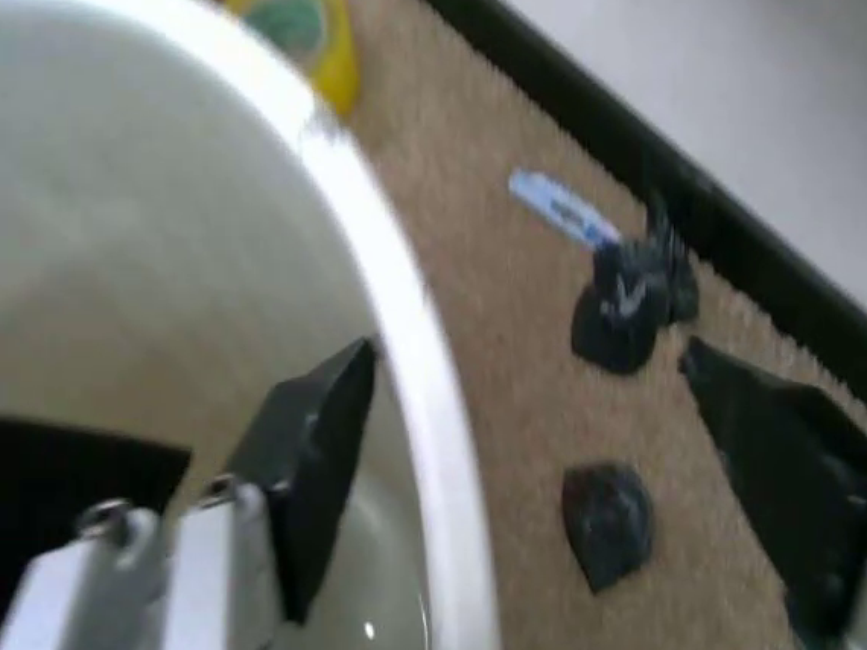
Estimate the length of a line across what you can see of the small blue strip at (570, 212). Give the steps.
True size ≈ 9.3 cm
Endpoints: (513, 173), (612, 242)
Apparent size = √((612 − 513)² + (242 − 173)²) = 121 px
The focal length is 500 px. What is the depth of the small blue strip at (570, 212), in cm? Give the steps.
Distance from the camera = focal length × true size ÷ apparent size = 500 × 9.3 ÷ 121 = 38.4 cm
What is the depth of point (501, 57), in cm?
43.6
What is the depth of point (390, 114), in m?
0.44
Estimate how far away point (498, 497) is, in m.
0.35
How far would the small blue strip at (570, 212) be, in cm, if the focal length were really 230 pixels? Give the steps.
Distance from the camera = focal length × true size ÷ apparent size = 230 × 9.3 ÷ 121 = 17.7 cm
